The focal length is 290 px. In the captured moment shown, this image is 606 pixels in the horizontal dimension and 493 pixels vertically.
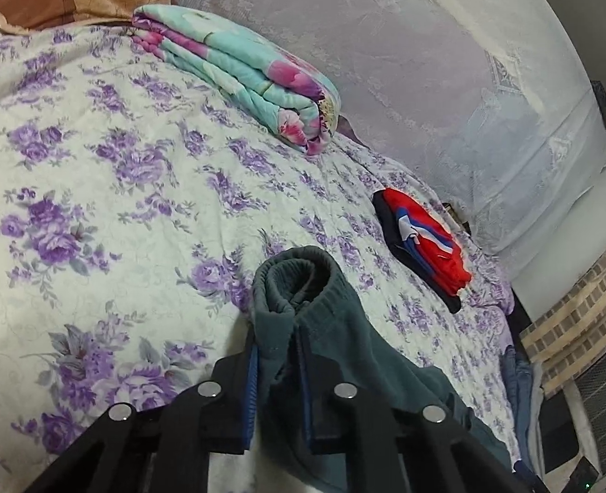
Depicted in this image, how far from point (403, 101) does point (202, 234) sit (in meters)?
0.82

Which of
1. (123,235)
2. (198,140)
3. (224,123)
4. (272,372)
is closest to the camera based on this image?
(272,372)

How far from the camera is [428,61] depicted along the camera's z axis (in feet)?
2.22

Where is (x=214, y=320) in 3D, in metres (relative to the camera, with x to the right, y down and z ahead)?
(-0.044, 0.036, 0.135)

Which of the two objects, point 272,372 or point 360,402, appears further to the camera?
point 272,372

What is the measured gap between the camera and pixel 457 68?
67.7 cm

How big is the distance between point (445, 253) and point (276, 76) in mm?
467

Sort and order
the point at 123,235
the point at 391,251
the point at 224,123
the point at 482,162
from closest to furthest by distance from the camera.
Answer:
the point at 123,235 → the point at 224,123 → the point at 391,251 → the point at 482,162

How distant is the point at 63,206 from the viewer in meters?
0.10

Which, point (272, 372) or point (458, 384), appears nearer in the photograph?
point (272, 372)

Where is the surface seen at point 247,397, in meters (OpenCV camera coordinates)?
(-0.015, 0.043, 0.073)

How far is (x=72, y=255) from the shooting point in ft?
0.31

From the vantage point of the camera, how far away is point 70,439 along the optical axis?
5.2 cm

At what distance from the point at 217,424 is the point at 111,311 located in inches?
2.71

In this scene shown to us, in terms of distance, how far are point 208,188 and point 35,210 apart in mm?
134

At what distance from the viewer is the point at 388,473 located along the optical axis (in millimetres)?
45

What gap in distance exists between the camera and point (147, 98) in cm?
23.7

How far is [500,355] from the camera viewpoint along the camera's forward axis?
2.358ft

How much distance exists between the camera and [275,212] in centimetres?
25.4

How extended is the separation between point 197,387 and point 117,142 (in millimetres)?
179

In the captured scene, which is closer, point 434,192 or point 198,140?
point 198,140

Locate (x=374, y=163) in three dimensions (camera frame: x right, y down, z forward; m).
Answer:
(0.209, -0.239, 0.794)

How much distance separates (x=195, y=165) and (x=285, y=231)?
0.309ft
